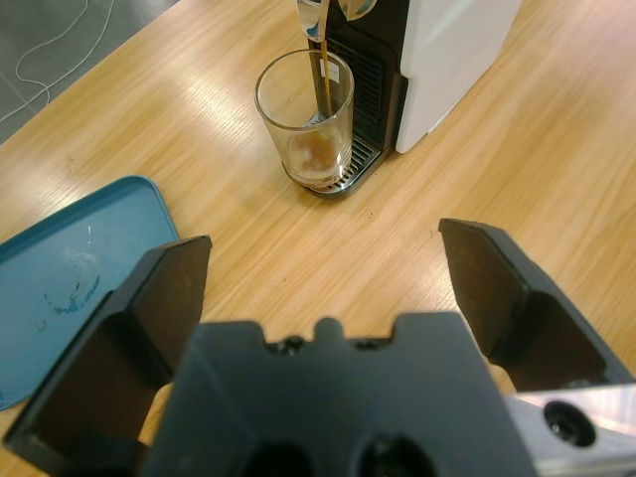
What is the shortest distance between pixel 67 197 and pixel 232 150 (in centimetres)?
19.6

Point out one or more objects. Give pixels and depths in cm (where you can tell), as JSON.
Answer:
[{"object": "glass", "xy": [305, 119]}, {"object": "tray", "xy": [70, 278], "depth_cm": 30.0}]

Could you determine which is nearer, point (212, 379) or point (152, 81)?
point (212, 379)

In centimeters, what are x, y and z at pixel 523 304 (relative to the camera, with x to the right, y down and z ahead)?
(4.9, 1.2, 7.3)

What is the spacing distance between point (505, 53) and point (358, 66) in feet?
0.800

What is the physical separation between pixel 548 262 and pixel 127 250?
40.6 cm

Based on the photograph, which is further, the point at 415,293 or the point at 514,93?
the point at 514,93

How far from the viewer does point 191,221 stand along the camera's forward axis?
0.310 m

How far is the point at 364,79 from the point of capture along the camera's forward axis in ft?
0.742

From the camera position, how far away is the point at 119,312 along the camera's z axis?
70 mm

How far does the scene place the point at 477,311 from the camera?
0.092 m

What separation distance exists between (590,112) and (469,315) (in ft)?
1.180

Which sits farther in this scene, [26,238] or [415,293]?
[26,238]

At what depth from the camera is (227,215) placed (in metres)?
0.309

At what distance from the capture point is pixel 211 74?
37.1 centimetres

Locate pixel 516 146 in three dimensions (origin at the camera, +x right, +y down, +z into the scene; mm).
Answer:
(197, -114, 302)

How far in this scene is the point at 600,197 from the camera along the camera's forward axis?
0.278 metres

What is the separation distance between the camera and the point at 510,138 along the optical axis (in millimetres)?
306
